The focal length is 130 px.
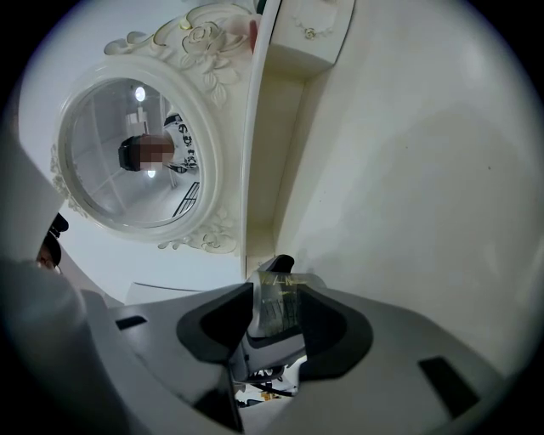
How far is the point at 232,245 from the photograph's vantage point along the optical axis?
438mm

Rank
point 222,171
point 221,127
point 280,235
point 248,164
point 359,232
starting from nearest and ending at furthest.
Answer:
point 359,232 → point 248,164 → point 221,127 → point 222,171 → point 280,235

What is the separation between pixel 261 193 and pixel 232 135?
15.1 centimetres

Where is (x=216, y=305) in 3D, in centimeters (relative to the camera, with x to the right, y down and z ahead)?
(-3.4, 5.2, 6.5)

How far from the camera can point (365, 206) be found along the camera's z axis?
3.69 inches

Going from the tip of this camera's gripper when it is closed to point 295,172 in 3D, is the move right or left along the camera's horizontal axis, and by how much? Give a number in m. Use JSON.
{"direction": "right", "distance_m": 0.049}

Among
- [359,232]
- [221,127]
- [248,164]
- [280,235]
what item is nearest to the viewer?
[359,232]

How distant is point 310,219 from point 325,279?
0.085 metres

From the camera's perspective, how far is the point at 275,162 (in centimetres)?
27.8

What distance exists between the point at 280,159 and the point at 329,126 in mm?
155

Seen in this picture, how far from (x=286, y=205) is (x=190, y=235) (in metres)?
0.326

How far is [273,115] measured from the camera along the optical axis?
211mm

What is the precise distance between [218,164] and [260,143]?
9.9 cm

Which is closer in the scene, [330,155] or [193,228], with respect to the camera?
[330,155]

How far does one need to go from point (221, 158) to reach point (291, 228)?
0.203 m

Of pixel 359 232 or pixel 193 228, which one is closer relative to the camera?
pixel 359 232

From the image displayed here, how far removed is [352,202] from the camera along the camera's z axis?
0.108m

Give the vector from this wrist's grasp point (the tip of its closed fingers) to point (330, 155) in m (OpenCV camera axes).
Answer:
(0.074, -0.127, 0.028)

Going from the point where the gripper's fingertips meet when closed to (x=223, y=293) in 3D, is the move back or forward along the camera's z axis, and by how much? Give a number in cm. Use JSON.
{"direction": "back", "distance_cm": 2.5}

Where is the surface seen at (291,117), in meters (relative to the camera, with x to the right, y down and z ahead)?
(0.038, -0.203, 0.217)

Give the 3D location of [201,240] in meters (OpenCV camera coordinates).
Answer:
(-0.243, 0.075, 0.400)

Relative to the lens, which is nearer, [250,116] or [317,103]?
[250,116]

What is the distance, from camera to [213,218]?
35.4cm

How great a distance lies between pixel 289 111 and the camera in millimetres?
208

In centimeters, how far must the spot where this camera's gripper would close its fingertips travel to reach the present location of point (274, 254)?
24.8

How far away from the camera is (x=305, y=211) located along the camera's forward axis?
19.6cm

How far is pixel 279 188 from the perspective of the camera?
325 millimetres
